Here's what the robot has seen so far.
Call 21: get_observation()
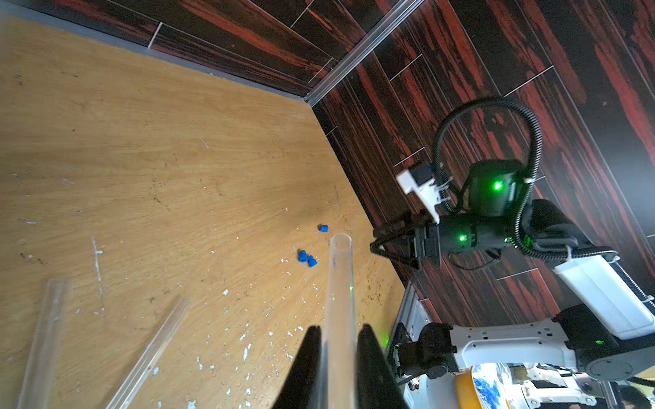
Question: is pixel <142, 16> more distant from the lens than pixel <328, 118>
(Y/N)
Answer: N

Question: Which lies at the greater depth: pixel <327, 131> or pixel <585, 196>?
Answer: pixel <327, 131>

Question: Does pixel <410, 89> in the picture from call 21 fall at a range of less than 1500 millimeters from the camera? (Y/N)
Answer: Y

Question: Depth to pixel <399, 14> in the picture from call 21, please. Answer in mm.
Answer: 650 millimeters

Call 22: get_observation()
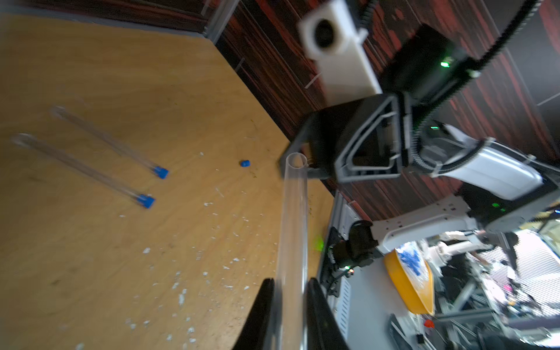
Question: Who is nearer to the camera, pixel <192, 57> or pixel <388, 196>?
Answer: pixel <192, 57>

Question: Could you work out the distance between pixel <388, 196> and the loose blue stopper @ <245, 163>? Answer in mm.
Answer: 597 millimeters

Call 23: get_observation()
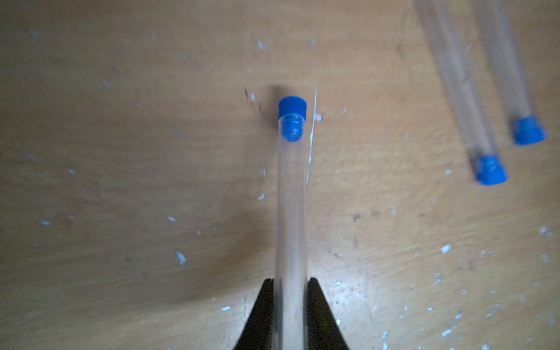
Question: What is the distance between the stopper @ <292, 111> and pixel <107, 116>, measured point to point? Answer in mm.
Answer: 94 millimeters

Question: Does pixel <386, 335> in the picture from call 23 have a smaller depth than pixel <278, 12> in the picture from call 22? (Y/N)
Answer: Y

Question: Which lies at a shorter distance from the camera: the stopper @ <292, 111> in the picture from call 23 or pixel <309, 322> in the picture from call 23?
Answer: pixel <309, 322> in the picture from call 23

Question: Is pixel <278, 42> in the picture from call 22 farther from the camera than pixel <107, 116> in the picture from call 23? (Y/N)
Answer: Y

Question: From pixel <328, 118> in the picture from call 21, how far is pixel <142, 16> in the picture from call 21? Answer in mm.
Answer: 554 millimeters

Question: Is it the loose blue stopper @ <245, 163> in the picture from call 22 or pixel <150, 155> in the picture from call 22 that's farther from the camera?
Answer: the loose blue stopper @ <245, 163> in the picture from call 22

